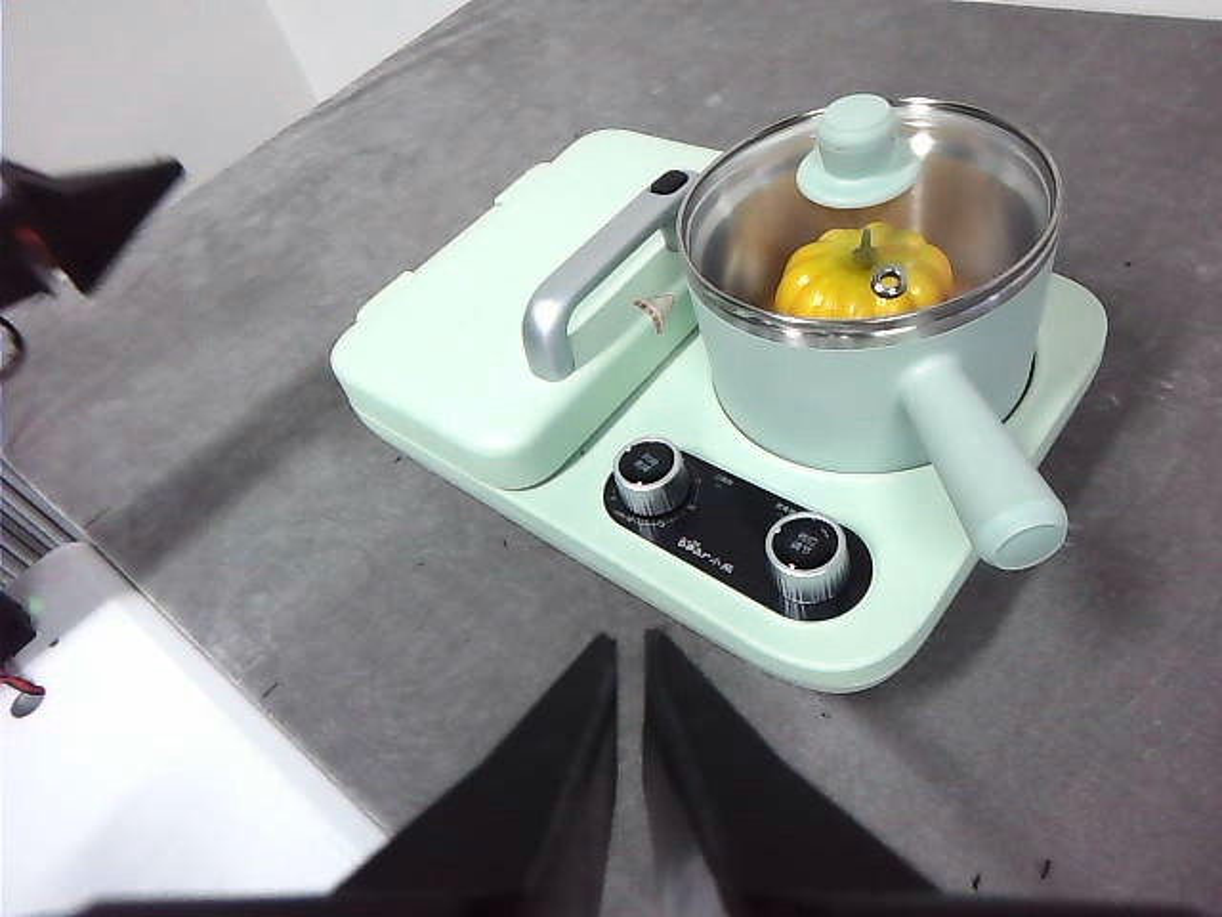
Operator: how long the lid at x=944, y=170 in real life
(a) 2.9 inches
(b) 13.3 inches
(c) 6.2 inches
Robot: (c) 6.2 inches
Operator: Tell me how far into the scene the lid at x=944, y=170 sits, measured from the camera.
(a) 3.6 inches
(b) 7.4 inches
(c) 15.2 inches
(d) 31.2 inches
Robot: (c) 15.2 inches
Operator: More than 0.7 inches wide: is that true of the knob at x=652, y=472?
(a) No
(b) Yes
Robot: (b) Yes
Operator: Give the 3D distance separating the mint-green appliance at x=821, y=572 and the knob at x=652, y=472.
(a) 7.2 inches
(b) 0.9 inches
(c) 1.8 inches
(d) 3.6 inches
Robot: (d) 3.6 inches
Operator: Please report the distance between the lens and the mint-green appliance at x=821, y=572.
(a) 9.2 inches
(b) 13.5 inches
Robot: (b) 13.5 inches
